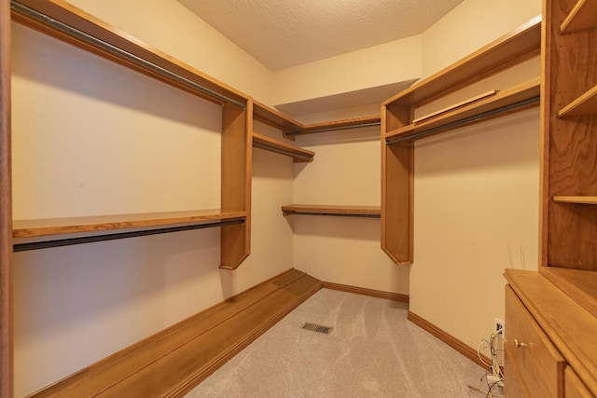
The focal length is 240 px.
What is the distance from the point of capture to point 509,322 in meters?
0.95

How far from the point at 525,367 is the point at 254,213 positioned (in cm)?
211

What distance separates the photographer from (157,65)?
1.39 metres

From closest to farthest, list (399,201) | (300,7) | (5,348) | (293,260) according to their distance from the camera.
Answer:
1. (5,348)
2. (300,7)
3. (399,201)
4. (293,260)

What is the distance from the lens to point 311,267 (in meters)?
3.01

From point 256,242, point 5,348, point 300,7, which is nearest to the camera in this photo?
point 5,348

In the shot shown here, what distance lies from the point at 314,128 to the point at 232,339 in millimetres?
2128

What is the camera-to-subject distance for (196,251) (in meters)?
1.90

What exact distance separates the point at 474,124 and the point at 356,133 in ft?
4.03

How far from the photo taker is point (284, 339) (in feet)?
6.03

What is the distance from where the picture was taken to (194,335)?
169 centimetres

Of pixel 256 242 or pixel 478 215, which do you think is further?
pixel 256 242

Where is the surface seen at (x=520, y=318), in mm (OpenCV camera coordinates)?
(755, 407, 833)

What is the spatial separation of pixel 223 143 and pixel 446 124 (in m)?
1.69

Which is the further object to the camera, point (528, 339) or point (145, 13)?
point (145, 13)

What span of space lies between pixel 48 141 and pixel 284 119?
68.8 inches

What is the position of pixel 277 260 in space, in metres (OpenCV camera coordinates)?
(-0.24, 0.71, 2.83)

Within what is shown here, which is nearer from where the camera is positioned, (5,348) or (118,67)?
(5,348)

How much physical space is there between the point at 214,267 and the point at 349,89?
2075 millimetres

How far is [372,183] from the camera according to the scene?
105 inches

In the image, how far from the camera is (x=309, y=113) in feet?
9.92

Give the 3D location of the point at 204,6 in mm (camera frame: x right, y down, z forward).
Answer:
(-693, -1420, 1806)

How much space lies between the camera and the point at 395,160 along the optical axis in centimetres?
212
